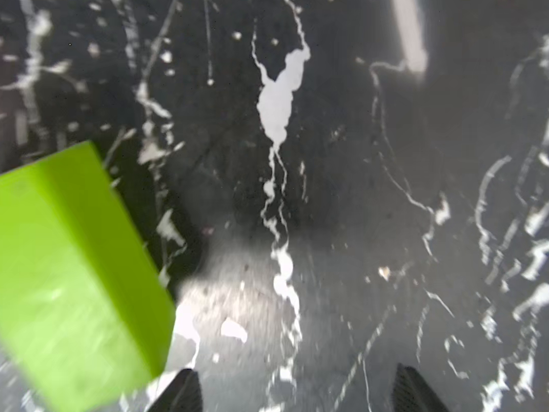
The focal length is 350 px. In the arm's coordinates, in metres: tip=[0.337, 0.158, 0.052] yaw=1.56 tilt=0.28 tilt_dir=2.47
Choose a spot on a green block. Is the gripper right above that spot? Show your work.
Green block: at (35, 242)
Spot straight below the gripper: (298, 308)
Offset right in the picture ≈ -0.064 m
Offset up in the picture ≈ 0.042 m
Picture right, in the arm's axes = (cos(yaw), sin(yaw)) = (cos(1.56), sin(1.56)) = (0.011, 1.000)
Picture up, in the arm's axes = (-sin(yaw), cos(yaw)) = (-1.000, 0.011)
Move = offset right × picture right + offset up × picture up = -0.064 × (0.011, 1.000) + 0.042 × (-1.000, 0.011) = (-0.043, -0.064) m
Target = tip + move = (0.337, 0.158) + (-0.043, -0.064) = (0.294, 0.094) m
Distance to move = √((-0.043)² + (-0.064)²) = 0.077 m
Lined up (within 0.02 m)? 0.077 ≥ 0.02, so no
